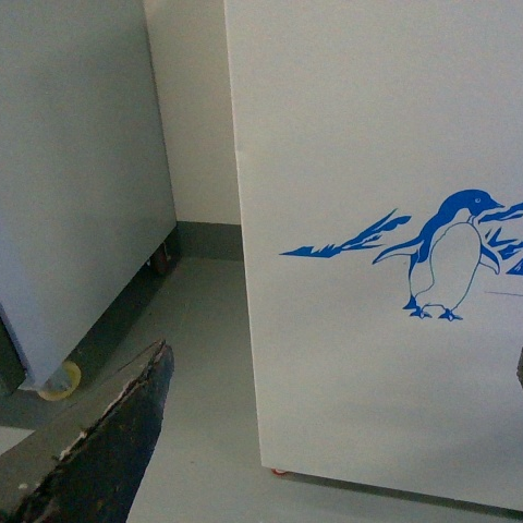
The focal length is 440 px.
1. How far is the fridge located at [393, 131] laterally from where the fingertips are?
right by 2.3 inches
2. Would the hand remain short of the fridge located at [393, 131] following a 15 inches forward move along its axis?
no
